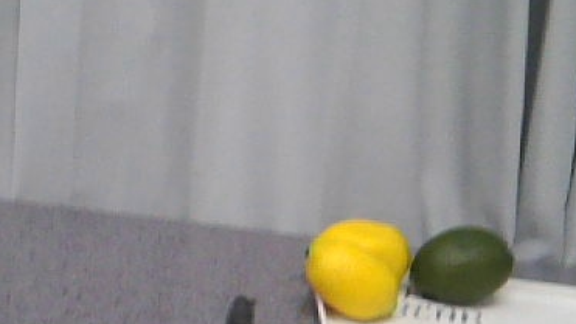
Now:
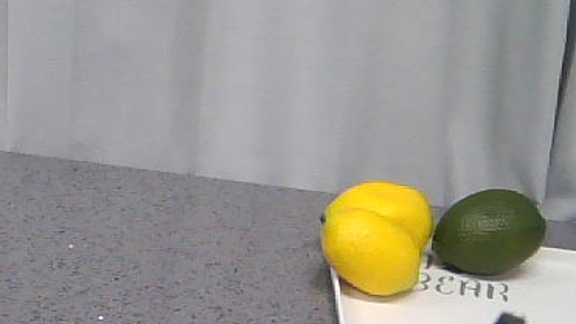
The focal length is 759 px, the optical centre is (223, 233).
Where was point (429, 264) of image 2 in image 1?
[407, 294]
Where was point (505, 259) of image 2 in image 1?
[477, 289]
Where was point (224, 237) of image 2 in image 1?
[216, 272]
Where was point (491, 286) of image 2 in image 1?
[465, 313]
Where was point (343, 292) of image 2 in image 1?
[328, 317]
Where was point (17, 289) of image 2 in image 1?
[25, 312]
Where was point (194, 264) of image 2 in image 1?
[189, 293]
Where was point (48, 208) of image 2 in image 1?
[52, 247]
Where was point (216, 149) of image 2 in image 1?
[208, 196]
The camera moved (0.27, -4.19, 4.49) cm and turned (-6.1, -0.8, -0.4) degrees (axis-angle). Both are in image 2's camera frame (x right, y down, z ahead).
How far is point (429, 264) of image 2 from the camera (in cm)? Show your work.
In image 1: (407, 294)
Lens distortion: small
Corrected for the turn = (407, 294) rotated by (6.1, 0.8, 0.4) degrees = (418, 214)
Parallax in y = 214 - 264 = -50 px
Pixels from centre = 214 - 233 = -19 px
Depth = (focal length * move down - pixels from centre * move ahead) / parallax = (759 * (-4.19) - (-19) * 4.49) / (-50) = (-3180.21 - (-85.31)) / (-50) = -3094.9 / (-50) = 61.9 cm
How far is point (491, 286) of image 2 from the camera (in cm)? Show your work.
In image 1: (465, 313)
Lens distortion: small
Corrected for the turn = (465, 313) rotated by (6.1, 0.8, 0.4) degrees = (475, 234)
Parallax in y = 234 - 286 = -52 px
Pixels from centre = 234 - 233 = 1 px
Depth = (focal length * move down - pixels from centre * move ahead) / parallax = (759 * (-4.19) - 1 * 4.49) / (-52) = (-3180.21 - 4.49) / (-52) = -3184.7 / (-52) = 61.2 cm
